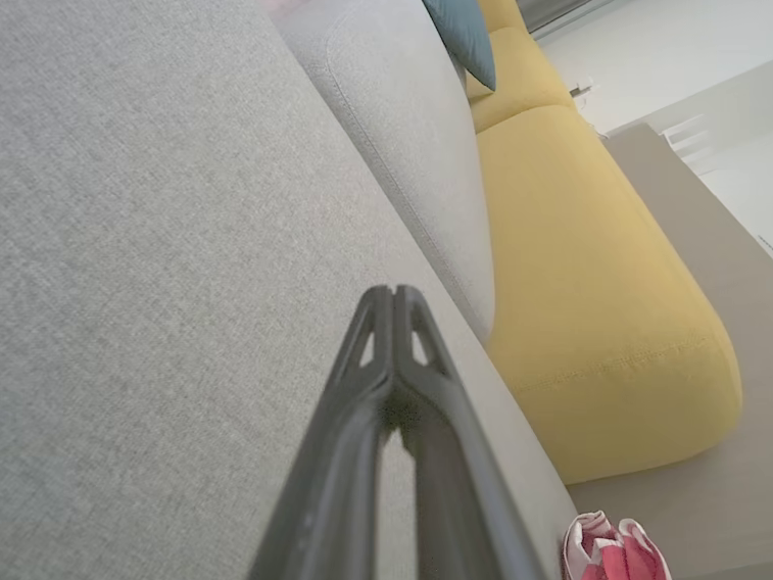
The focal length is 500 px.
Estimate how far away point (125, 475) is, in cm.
15.5
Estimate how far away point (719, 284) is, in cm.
113.5
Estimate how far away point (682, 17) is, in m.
2.396
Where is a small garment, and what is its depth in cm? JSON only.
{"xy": [615, 566], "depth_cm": 44.4}
